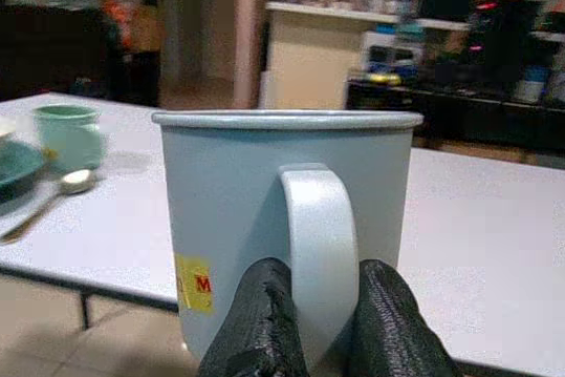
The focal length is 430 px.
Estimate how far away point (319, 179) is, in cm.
8.2
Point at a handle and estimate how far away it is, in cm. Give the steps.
Position in the image: (322, 231)
Endpoints: (292, 272), (357, 265)
Apparent span = sqrt((357 - 292)^2 + (272 - 265)^2) = 65 px
True span ≈ 1.2 cm
Depth = focal length * true span / apparent span = 430 * 1.2 / 65 = 7.9 cm
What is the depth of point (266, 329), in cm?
7.0
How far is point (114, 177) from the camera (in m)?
0.565
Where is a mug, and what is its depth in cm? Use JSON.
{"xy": [301, 187], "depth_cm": 8.0}
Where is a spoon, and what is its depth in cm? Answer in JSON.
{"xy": [75, 182], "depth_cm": 50.8}
